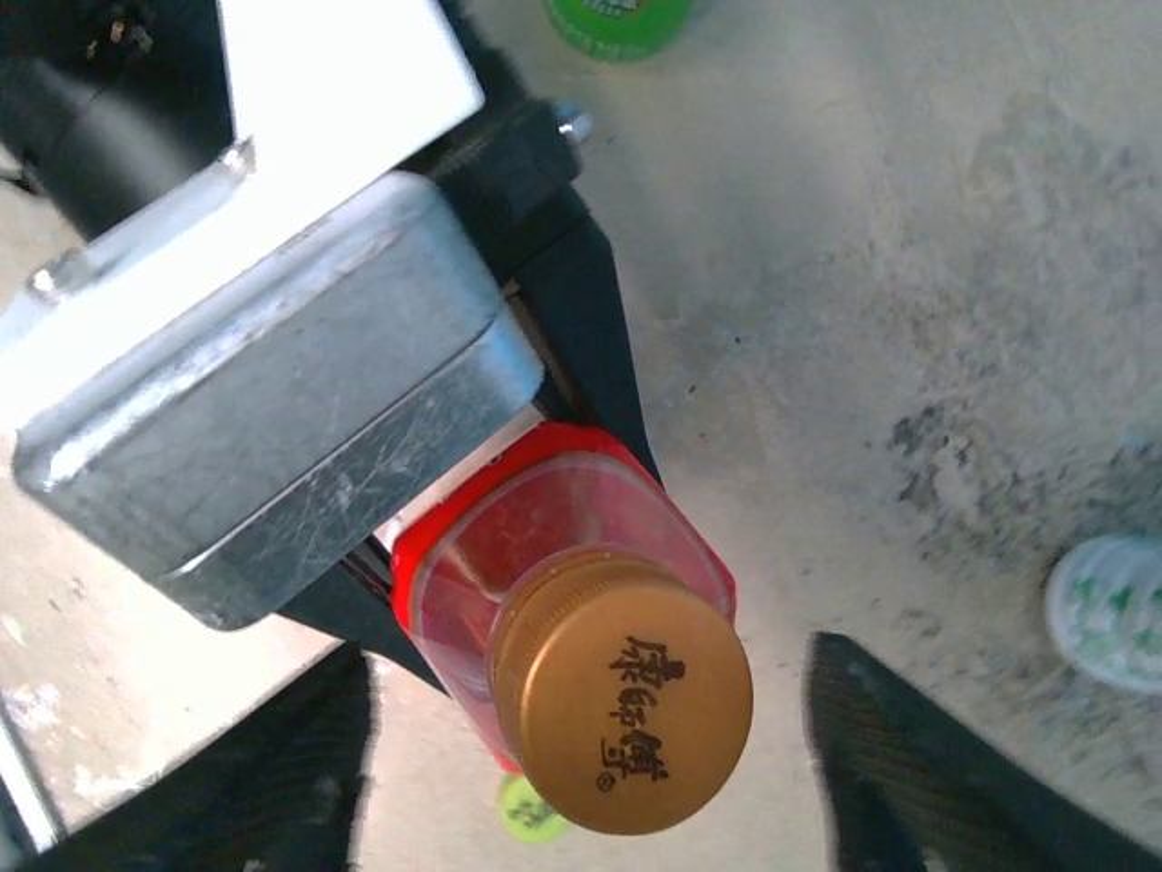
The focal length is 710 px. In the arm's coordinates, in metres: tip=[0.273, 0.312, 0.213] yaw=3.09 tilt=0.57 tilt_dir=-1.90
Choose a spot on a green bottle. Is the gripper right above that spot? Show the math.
Green bottle: pixel (607, 28)
Going straight down, the gripper lands at: (592, 674)
Offset right in the image: about 0.038 m
Offset up in the image: about 0.206 m
Image right, in the arm's axes = (cos(yaw), sin(yaw)) = (cos(3.09), sin(3.09)) = (-0.999, 0.052)
Image up, in the arm's axes = (-sin(yaw), cos(yaw)) = (-0.052, -0.999)
Move = offset right * image right + offset up * image up = 0.038 * (-0.999, 0.052) + 0.206 * (-0.052, -0.999) = (-0.049, -0.204) m
Goal = tip + move = (0.273, 0.312) + (-0.049, -0.204) = (0.224, 0.108) m
Length of the move = sqrt((-0.049)^2 + (-0.204)^2) = 0.210 m
Lined up (within 0.02 m)? 0.210 >= 0.02, so no
